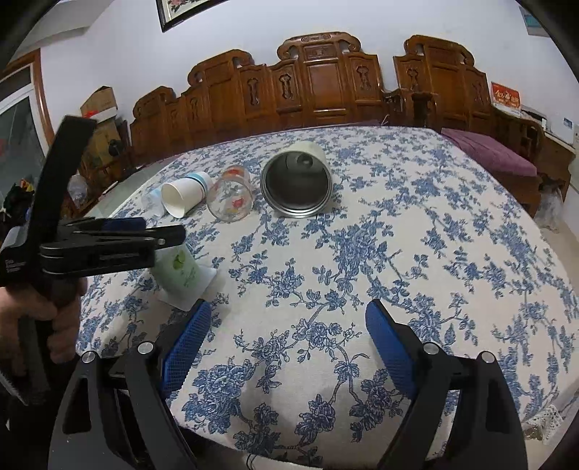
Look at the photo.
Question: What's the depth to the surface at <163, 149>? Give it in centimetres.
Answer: 155.7 centimetres or so.

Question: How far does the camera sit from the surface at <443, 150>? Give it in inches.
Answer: 16.6 inches, roughly.

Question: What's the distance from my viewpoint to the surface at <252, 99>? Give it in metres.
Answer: Approximately 1.234 metres.

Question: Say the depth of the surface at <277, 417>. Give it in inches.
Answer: 4.7 inches.

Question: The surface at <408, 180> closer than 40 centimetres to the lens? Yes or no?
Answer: Yes

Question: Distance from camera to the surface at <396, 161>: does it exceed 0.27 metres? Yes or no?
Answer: Yes

